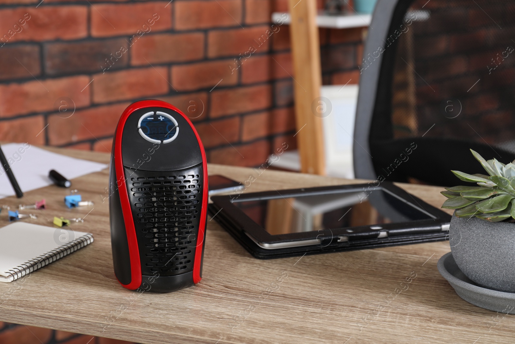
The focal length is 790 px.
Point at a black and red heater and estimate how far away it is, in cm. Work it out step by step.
Position in the image: (157, 199)
Opposite edges: (155, 100), (160, 290)
Apparent size = sqrt((160 - 155)^2 + (290 - 100)^2) = 190 px
Actual size: about 18.5 cm
Depth = focal length * actual size / apparent size = 790 * 18.5 / 190 = 76.9 cm
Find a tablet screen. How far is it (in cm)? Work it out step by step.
Position in the image: (330, 211)
Opposite edges: (234, 204), (429, 214)
Apparent size = sqrt((429 - 234)^2 + (214 - 204)^2) = 195 px
Actual size: about 23.6 cm
Depth = focal length * actual size / apparent size = 790 * 23.6 / 195 = 95.6 cm
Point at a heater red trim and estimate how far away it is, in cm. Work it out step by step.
Position in the image: (126, 202)
Opposite edges: (140, 284), (146, 100)
Apparent size = sqrt((146 - 140)^2 + (284 - 100)^2) = 184 px
Actual size: about 18.0 cm
Depth = focal length * actual size / apparent size = 790 * 18.0 / 184 = 77.3 cm
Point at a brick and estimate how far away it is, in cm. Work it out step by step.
Position in the image: (85, 56)
Opposite edges: (45, 60), (127, 52)
Apparent size = sqrt((127 - 45)^2 + (60 - 52)^2) = 82 px
Actual size: about 17.1 cm
Depth = focal length * actual size / apparent size = 790 * 17.1 / 82 = 164.7 cm
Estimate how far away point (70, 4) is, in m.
1.573
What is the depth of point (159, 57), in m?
1.820
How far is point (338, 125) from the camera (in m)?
2.192
